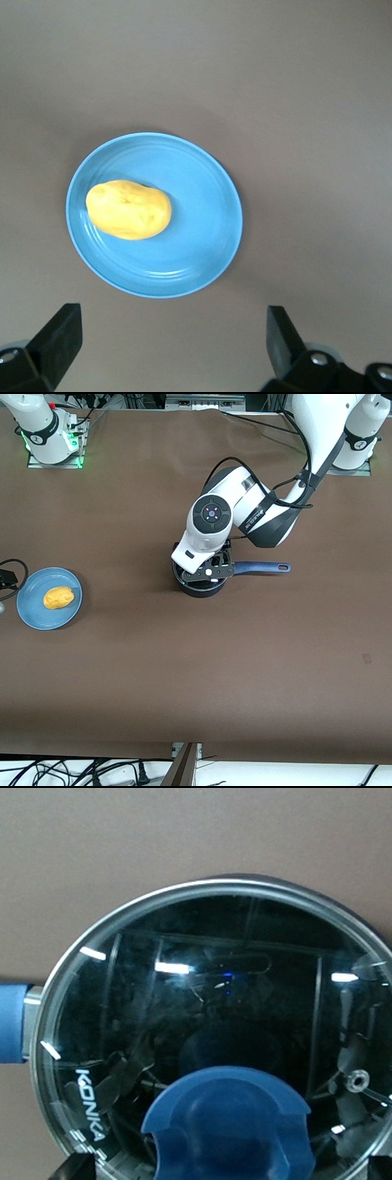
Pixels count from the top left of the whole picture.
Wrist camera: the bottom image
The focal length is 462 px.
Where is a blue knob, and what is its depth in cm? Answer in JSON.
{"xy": [227, 1141], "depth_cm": 16.3}
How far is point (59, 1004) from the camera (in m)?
0.190
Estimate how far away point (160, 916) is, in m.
0.183
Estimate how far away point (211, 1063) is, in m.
0.192
